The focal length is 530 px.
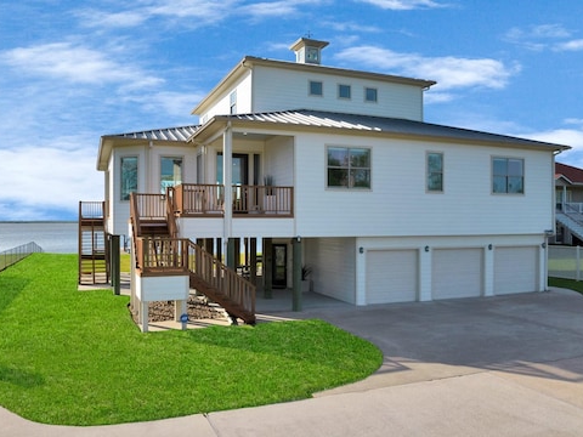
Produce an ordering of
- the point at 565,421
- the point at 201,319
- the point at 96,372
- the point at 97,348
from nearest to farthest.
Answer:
the point at 565,421 → the point at 96,372 → the point at 97,348 → the point at 201,319

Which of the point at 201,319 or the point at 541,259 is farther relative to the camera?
the point at 541,259

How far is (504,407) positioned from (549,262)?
1911 centimetres

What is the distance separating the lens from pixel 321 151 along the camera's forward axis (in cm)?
1500

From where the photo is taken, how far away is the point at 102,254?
24.5m

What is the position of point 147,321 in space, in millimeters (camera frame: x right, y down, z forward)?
(-3346, 2384, 12165)

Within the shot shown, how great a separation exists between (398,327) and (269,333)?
3413 mm

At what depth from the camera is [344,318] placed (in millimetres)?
13799

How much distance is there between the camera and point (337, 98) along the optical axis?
19.2 meters

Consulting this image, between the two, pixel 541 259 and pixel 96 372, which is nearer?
pixel 96 372

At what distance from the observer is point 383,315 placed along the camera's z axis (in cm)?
1441

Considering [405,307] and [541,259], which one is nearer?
[405,307]

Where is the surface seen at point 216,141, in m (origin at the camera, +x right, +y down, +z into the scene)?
(-2.32, -2.39, 16.24)

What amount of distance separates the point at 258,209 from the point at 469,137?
7.25 m

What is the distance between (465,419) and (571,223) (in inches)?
1287

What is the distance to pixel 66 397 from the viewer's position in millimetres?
7557

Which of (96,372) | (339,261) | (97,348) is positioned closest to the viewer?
(96,372)

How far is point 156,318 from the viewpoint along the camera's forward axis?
14.0m

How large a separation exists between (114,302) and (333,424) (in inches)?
451

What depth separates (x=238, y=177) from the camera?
58.4 feet

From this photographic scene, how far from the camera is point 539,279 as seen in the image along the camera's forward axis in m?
19.1

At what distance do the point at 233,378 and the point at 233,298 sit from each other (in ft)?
15.3

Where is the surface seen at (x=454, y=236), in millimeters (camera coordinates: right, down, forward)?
(5350, 575, 17267)
